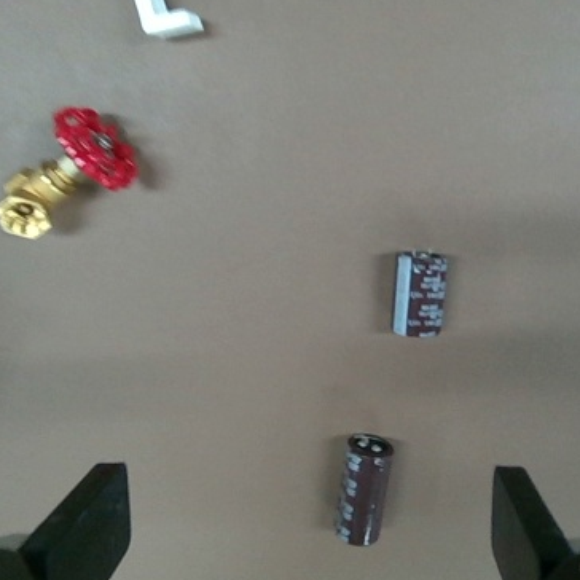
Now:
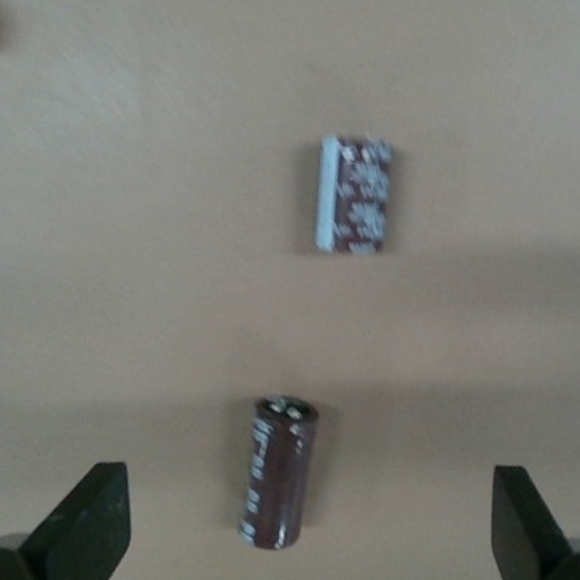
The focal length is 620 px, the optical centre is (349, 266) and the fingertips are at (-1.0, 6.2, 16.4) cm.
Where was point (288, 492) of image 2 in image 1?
[373, 505]
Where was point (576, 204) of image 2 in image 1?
out of view
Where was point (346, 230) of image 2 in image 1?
[416, 322]
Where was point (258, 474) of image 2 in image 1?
[352, 492]
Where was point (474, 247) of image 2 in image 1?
[507, 328]
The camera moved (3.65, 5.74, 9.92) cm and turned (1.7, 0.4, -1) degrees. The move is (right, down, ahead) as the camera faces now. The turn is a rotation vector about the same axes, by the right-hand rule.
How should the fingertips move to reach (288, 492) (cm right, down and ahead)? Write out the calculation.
Match in image 1: (373, 505)
Lens distortion: small
Without the rotation = (373, 505) rotated by (-1.7, -0.4, 1) degrees = (365, 527)
Parallax in x = 365 − 288 = 77 px
Pixels from centre = 365 − 349 = 16 px
Depth = (focal length × move right − pixels from centre × move ahead) / parallax = (620 × 3.65 − 16 × 9.92) / 77 = (2263 − 158.72) / 77 = 2104.28 / 77 = 27.3 cm
Right of the camera = (x − centre x) × depth / focal length = (288 − 349) × 27.3 / 620 = -2.7 cm
Down from the camera = (y − centre y) × depth / focal length = (492 − 266) × 27.3 / 620 = 10.0 cm
Offset = (right, down, depth) − fingertips = (-2.7, 10.0, 27.3) − (-1.0, 6.2, 16.4) = (-1.7, 3.8, 10.9) cm
Would closing now pinch that exact spot? no
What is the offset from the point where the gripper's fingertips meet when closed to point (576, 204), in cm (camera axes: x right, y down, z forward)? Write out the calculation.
Match in image 1: out of view, so can't triangulate
Depth by eye ≈ 28.3 cm
Right of the camera = (x − centre x) × depth / focal length = (576 − 349) × 28.3 / 620 = 10.4 cm
Down from the camera = (y − centre y) × depth / focal length = (204 − 266) × 28.3 / 620 = -2.8 cm
Offset = (right, down, depth) − fingertips = (10.4, -2.8, 28.3) − (-1.0, 6.2, 16.4) = (11.4, -9.0, 11.9) cm
Would closing now pinch that exact spot? no
